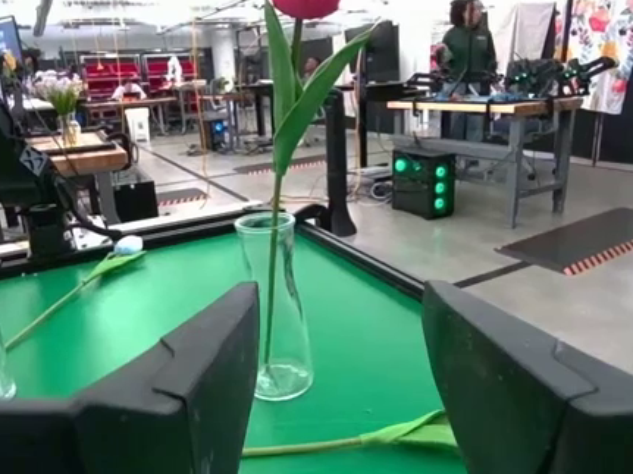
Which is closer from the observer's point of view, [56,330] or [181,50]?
[56,330]

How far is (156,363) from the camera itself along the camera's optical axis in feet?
0.221

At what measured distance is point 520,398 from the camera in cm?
7.0

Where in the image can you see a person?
(469, 44)

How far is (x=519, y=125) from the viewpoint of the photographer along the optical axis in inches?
124.22

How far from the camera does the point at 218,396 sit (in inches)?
2.69

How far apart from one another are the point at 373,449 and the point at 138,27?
5159 mm

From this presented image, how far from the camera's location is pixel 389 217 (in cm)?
370.3

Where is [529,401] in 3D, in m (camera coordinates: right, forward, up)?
(0.029, 0.068, -0.023)

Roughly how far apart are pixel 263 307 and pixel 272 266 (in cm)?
3.7

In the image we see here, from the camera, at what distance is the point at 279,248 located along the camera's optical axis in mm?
354

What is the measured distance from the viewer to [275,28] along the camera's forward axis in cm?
26.7

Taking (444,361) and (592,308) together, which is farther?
(592,308)

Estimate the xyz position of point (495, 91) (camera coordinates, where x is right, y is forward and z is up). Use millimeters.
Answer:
(1271, 3423, 1037)

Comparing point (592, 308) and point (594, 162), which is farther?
point (594, 162)

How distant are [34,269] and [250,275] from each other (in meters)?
0.477

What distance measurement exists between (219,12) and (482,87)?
284.3 centimetres

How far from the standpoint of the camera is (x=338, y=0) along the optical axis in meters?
0.252
